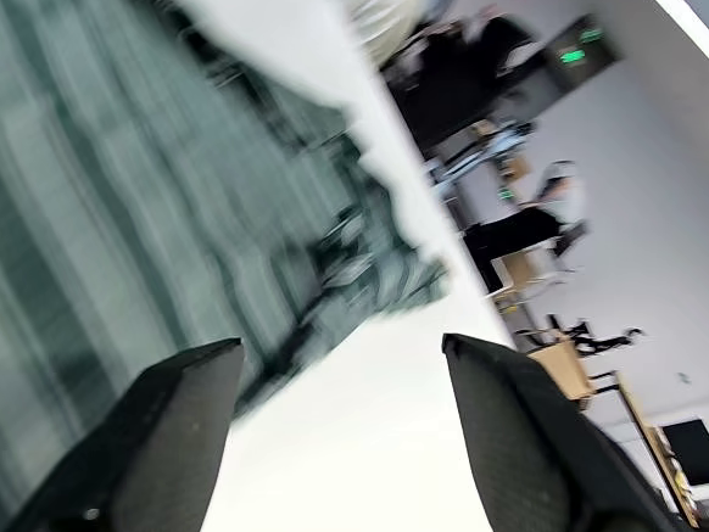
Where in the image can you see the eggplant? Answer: Not visible.
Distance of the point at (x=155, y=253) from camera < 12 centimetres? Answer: No.
